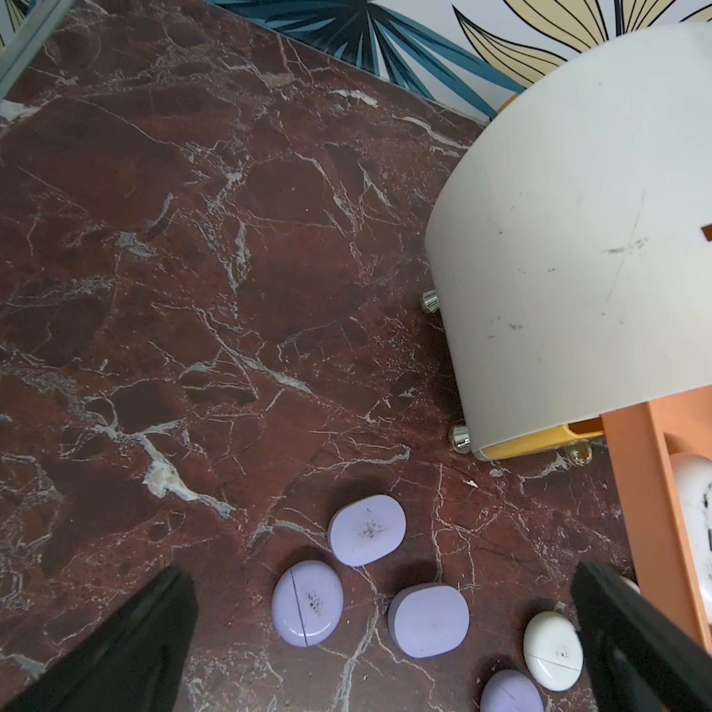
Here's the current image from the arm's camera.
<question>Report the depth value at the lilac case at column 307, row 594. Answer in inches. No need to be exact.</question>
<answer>11</answer>
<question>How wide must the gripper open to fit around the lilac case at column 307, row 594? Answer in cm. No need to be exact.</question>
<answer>5</answer>
